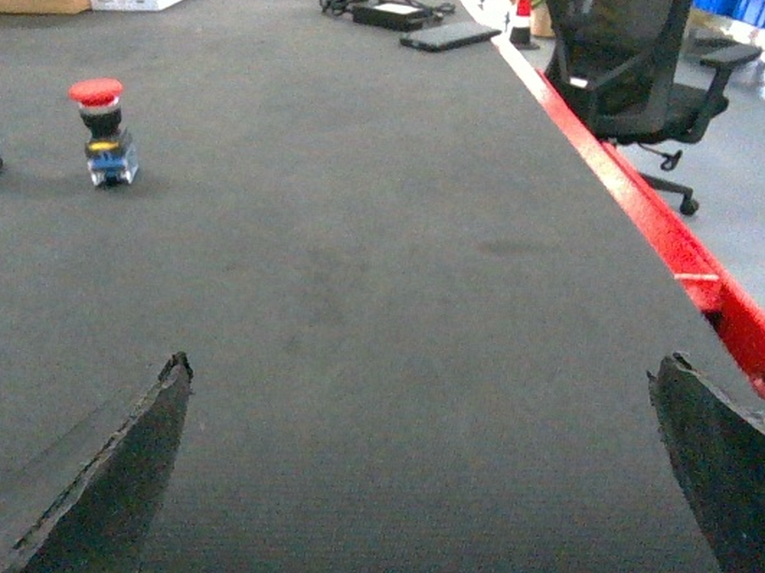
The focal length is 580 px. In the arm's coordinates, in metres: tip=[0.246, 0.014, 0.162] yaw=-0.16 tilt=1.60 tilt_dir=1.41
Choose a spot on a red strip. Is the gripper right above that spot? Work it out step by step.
Red strip: pixel (680, 264)
Going straight down, the gripper lands: below the image
Gap right in the image ~ 0.206 m
Gap up in the image ~ 0.268 m
Image right, in the arm's axes = (cos(yaw), sin(yaw)) = (cos(-0.16), sin(-0.16)) = (0.987, -0.159)
Image up, in the arm's axes = (-sin(yaw), cos(yaw)) = (0.159, 0.987)
Move = gap right * image right + gap up * image up = 0.206 * (0.987, -0.159) + 0.268 * (0.159, 0.987) = (0.246, 0.232) m
Target = tip + move = (0.246, 0.014) + (0.246, 0.232) = (0.492, 0.246) m
Distance to move = sqrt(0.246**2 + 0.232**2) = 0.338 m
Lined up (within 0.02 m)? 0.338 >= 0.02, so no
